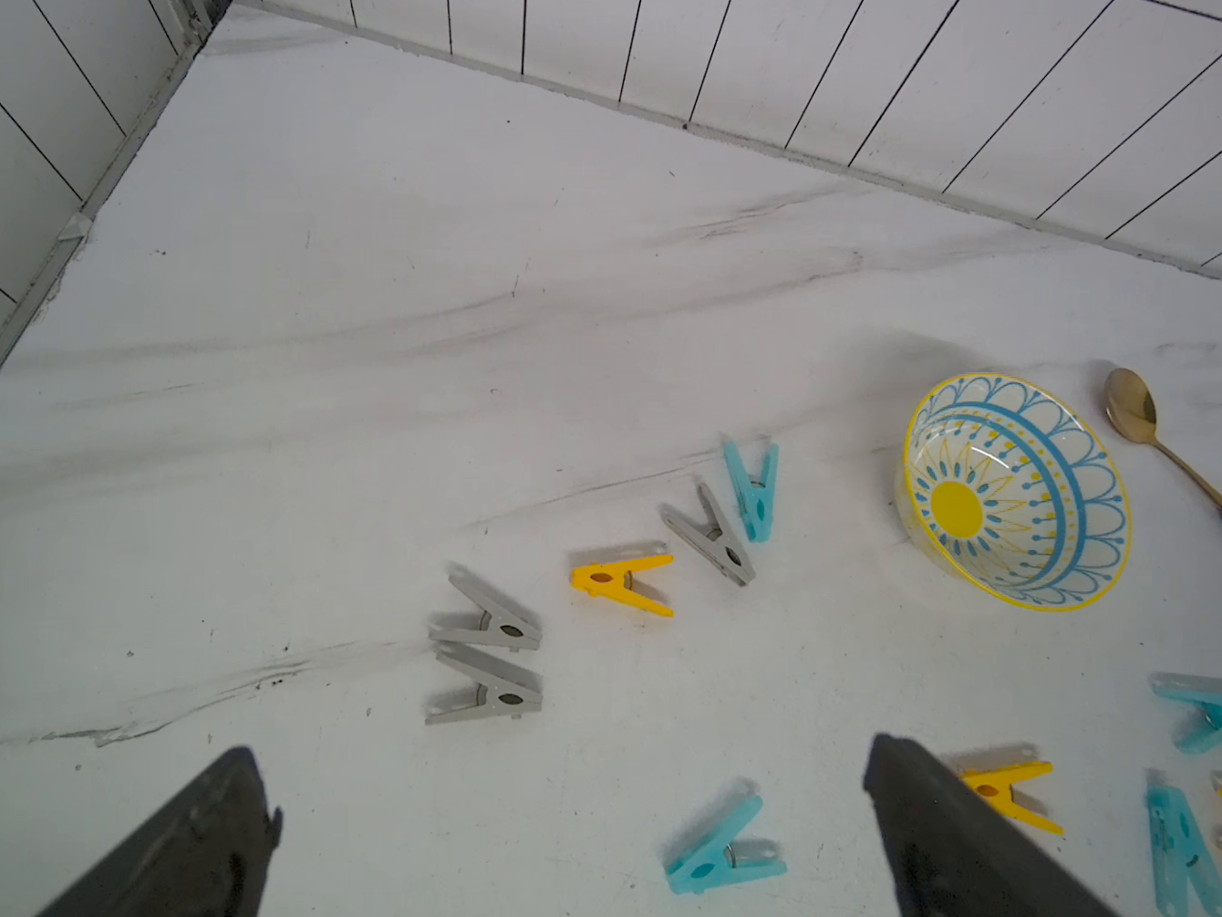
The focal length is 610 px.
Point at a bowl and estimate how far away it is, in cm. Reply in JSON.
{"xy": [1012, 505], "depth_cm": 35.9}
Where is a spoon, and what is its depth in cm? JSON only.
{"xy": [1128, 396], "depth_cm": 40.2}
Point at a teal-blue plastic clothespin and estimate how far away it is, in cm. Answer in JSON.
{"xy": [751, 491], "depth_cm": 35.1}
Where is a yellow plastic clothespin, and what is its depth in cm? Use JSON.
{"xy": [605, 578], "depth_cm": 32.7}
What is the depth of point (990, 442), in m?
0.362
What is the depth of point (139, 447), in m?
0.332
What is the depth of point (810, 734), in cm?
31.5
